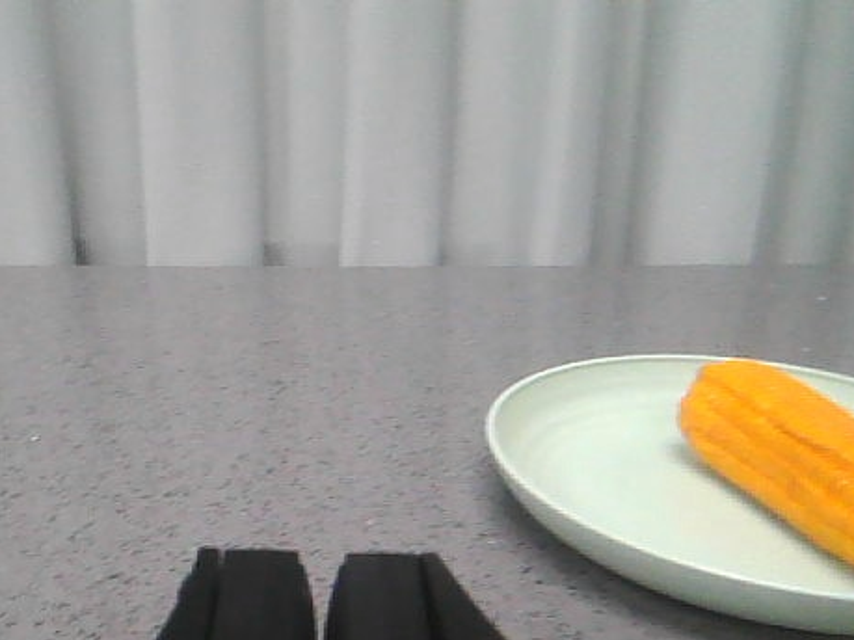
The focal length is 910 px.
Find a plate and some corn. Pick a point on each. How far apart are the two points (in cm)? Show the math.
Plate: pixel (590, 451), depth ~ 39.0 cm
Corn: pixel (841, 482), depth ~ 29.9 cm
Difference in the image plane ~ 5.5 cm
Depth difference = 39.0 - 29.9 = 9.1 cm
Straight-line distance = sqrt(difference in the image plane**2 + depth difference**2) = sqrt(5.5**2 + 9.1**2) = 10.6 cm
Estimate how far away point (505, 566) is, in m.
0.313
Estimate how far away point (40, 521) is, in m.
0.342
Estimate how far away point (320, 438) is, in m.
0.414
